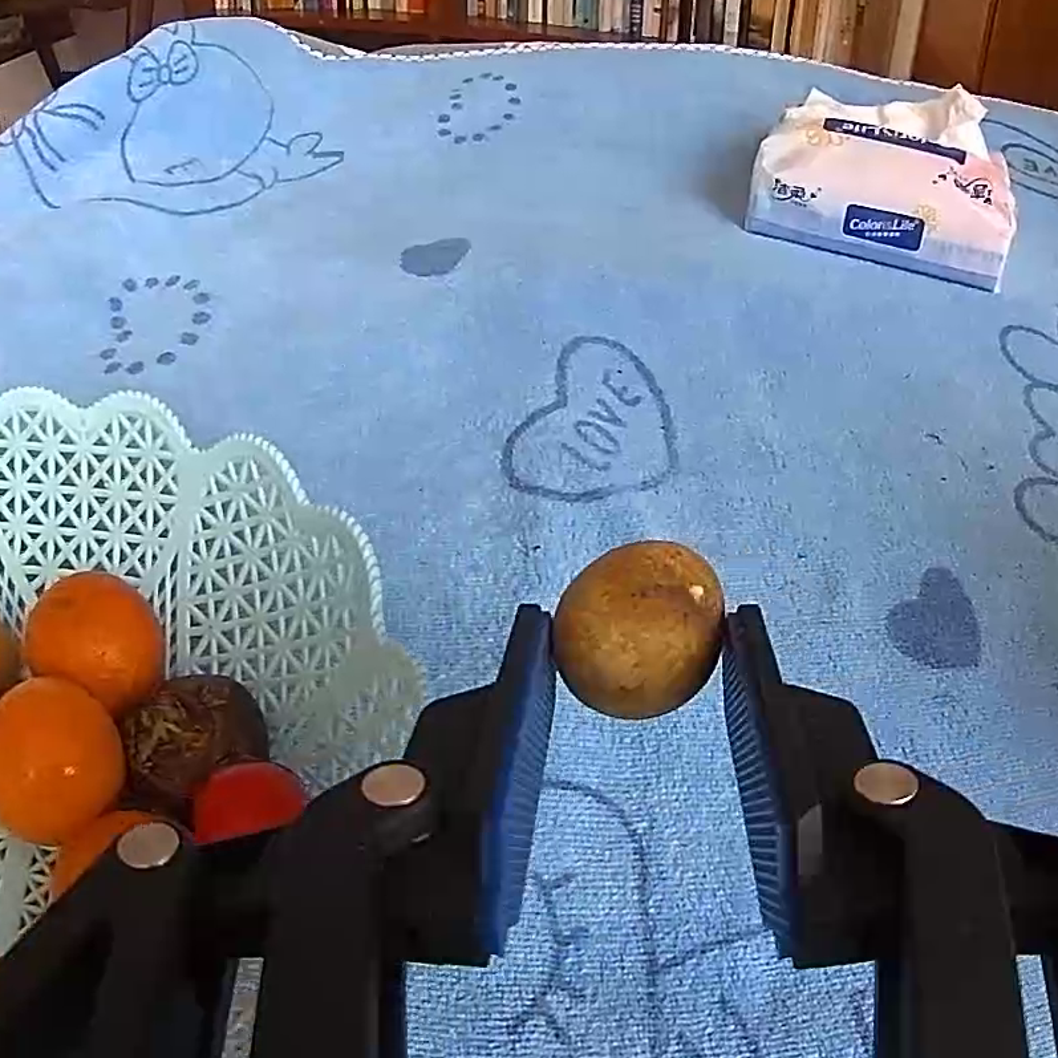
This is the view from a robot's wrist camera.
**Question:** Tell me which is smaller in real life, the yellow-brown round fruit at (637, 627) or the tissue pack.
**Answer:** the yellow-brown round fruit

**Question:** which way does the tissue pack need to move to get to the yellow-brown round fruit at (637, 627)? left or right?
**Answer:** left

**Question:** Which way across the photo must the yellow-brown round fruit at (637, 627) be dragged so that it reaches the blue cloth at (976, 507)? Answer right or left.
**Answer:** right

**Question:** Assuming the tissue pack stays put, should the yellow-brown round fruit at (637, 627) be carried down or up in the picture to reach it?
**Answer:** up

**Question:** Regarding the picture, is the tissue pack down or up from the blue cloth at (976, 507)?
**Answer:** up

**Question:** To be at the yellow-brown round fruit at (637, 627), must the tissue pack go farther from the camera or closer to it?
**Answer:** closer

